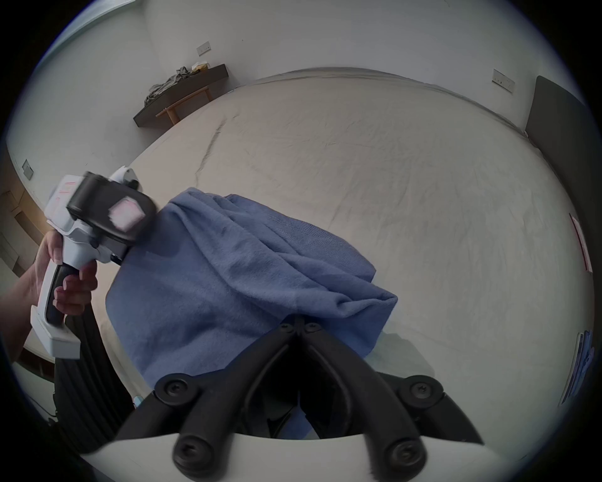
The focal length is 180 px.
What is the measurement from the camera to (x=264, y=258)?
4.95 inches

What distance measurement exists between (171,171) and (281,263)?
38.2 centimetres

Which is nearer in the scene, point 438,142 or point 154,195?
point 438,142

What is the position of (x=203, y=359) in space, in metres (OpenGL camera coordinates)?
(-0.077, -0.094, -0.108)

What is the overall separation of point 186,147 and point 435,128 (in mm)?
610

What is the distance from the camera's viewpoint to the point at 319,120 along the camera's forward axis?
0.30 m

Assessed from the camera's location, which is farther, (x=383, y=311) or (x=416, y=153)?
(x=416, y=153)

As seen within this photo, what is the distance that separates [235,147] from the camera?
0.974 ft

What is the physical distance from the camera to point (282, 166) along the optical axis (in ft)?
0.77

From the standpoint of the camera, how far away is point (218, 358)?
0.358 feet

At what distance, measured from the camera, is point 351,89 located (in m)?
0.44

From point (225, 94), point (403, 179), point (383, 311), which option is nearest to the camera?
point (383, 311)

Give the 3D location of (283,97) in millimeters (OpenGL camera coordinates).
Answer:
(-58, 467, -456)

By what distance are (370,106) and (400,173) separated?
10.91 inches

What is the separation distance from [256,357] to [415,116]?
19.44 inches

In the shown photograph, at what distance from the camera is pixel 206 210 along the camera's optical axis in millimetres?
147

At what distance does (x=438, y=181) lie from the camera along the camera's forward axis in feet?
0.59

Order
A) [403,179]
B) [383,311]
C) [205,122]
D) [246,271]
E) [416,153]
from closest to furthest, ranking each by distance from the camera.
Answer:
1. [383,311]
2. [246,271]
3. [403,179]
4. [416,153]
5. [205,122]

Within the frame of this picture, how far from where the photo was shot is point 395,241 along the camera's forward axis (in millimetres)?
149

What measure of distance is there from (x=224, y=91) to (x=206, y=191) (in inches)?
67.27

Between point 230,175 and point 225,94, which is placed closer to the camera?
point 230,175

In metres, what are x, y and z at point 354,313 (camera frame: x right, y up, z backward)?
(0.032, -0.044, -0.100)

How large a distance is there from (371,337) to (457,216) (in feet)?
0.55
